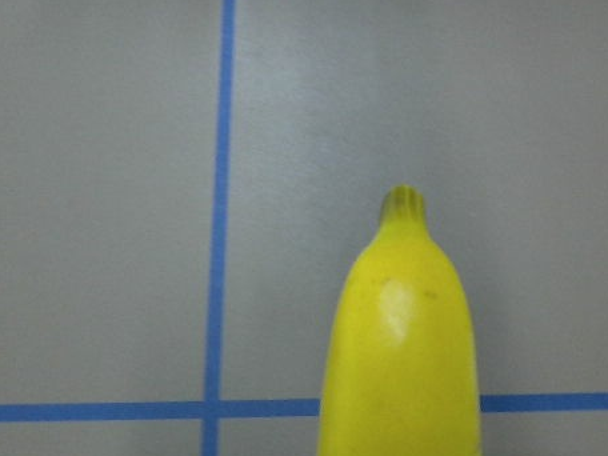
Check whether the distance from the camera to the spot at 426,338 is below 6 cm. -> No.
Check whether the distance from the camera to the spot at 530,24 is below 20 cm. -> No.
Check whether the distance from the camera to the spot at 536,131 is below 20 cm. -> No.
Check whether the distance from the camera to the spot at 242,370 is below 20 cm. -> No.
